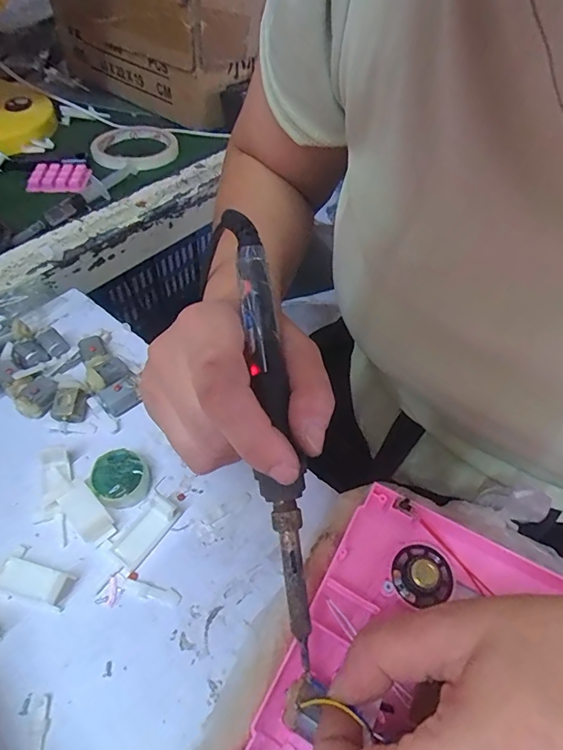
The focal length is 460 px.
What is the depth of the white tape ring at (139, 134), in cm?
54.7
